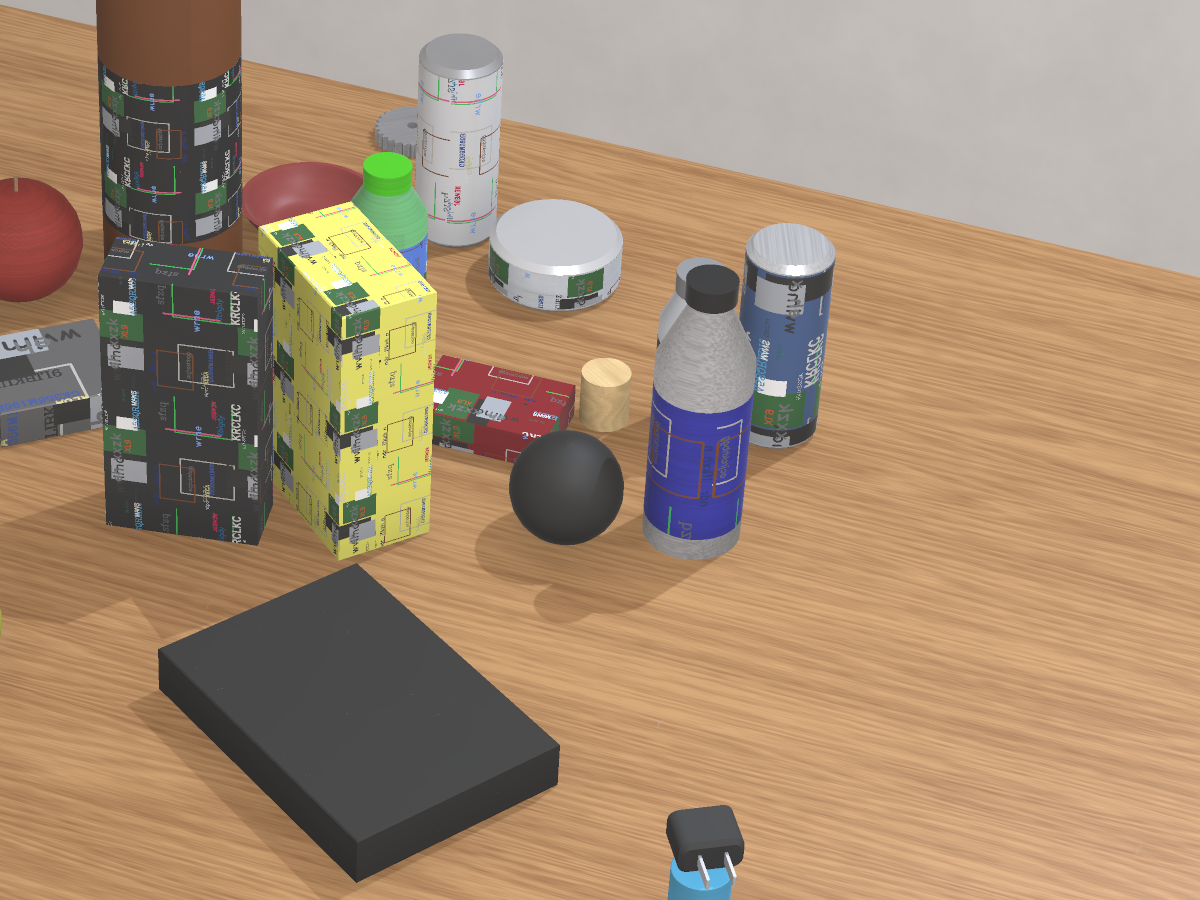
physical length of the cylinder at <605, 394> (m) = 0.04
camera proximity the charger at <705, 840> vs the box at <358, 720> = charger
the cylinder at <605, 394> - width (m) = 0.03
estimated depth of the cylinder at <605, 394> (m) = 2.22
